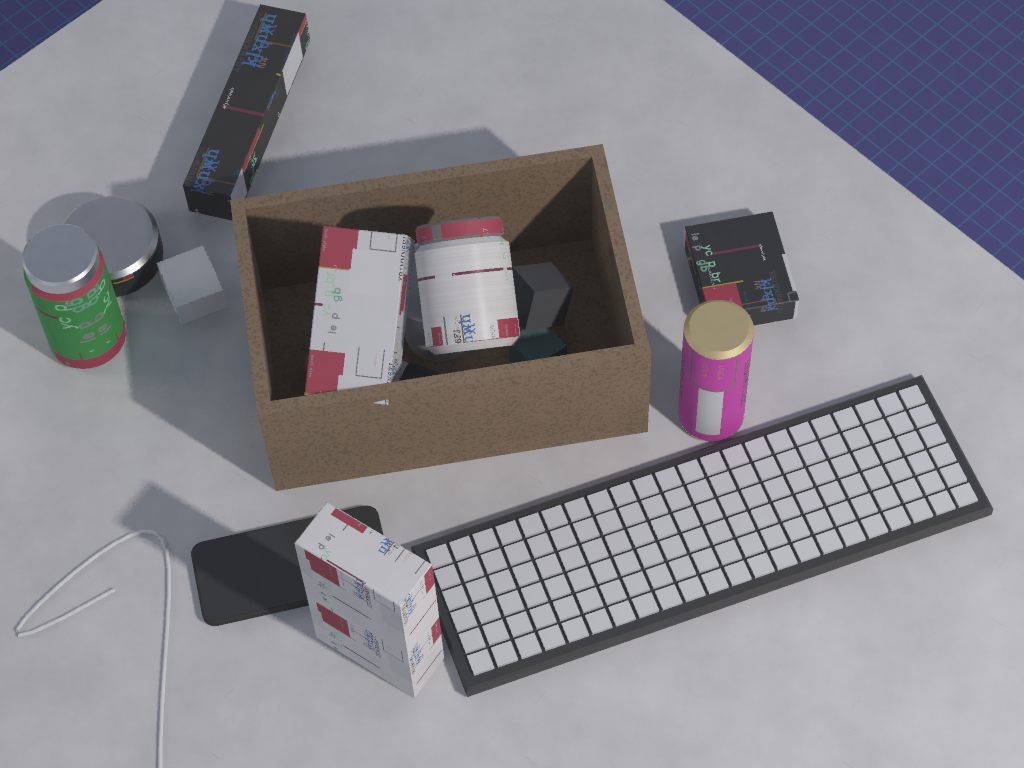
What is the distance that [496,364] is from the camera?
6.300 ft

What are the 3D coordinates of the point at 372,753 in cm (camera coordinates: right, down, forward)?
(-10.4, 27.5, 175.4)

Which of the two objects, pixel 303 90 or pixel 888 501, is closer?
pixel 888 501

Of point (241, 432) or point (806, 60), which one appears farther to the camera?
point (806, 60)

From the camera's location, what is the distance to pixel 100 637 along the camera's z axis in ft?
5.932

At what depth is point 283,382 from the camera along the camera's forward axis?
75.47 inches

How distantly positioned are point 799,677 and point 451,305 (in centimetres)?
38.4

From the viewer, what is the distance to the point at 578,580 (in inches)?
70.98

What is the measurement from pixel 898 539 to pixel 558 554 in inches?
10.33

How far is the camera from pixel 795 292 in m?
1.918

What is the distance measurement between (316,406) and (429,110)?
0.393 m

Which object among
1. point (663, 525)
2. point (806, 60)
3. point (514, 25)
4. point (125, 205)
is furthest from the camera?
point (806, 60)

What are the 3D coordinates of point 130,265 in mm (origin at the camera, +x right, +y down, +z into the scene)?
(-314, -98, 1941)

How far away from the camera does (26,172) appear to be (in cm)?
203.6

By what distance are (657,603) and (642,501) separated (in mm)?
87

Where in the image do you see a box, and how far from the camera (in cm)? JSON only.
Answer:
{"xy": [371, 599], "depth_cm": 166.1}

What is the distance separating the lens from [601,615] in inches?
70.37

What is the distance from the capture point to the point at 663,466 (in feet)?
6.086
